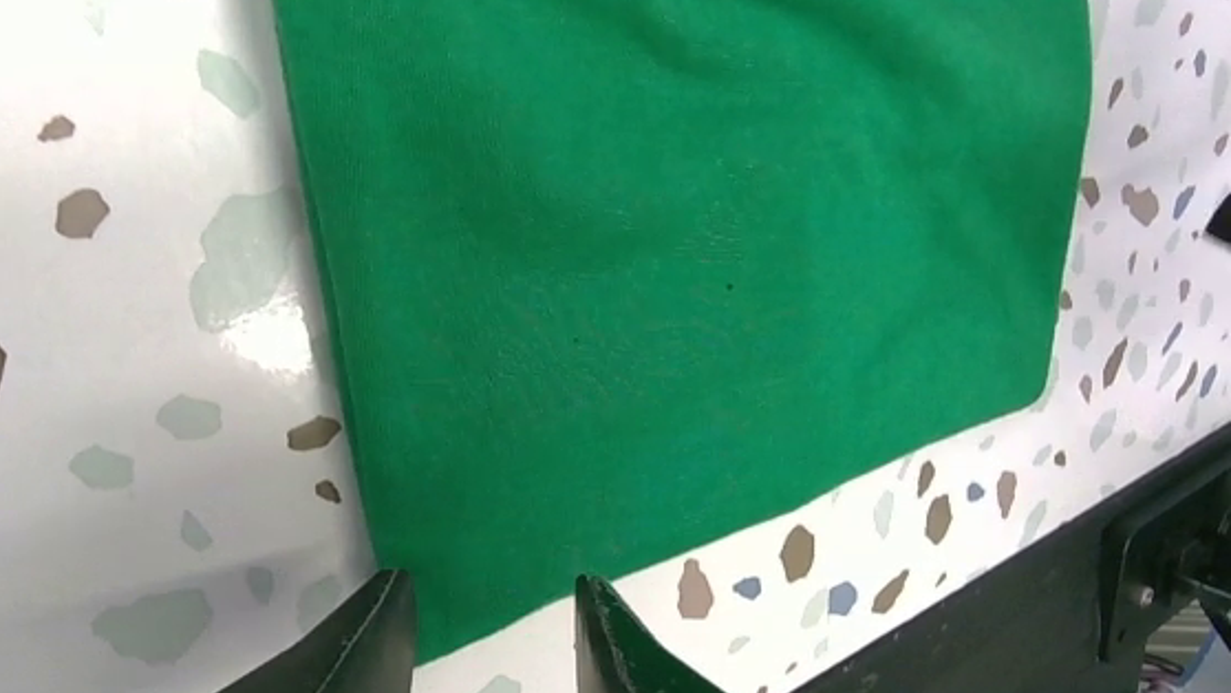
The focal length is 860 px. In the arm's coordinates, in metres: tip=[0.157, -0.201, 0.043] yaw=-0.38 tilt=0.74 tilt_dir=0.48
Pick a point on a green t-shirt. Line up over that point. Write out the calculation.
Green t-shirt: pixel (702, 221)
Spot straight below the gripper: (422, 531)
Gap right in the image ~ 0.067 m
Gap up in the image ~ 0.058 m
Image right, in the arm's axes = (cos(yaw), sin(yaw)) = (cos(-0.38), sin(-0.38)) = (0.929, -0.371)
Image up, in the arm's axes = (-sin(yaw), cos(yaw)) = (0.371, 0.929)
Move = gap right * image right + gap up * image up = 0.067 * (0.929, -0.371) + 0.058 * (0.371, 0.929) = (0.084, 0.029) m
Target = tip + move = (0.157, -0.201) + (0.084, 0.029) = (0.241, -0.172) m
Distance to move = sqrt(0.084**2 + 0.029**2) = 0.089 m
Lined up before moving (within 0.02 m)? 0.089 >= 0.02, so no
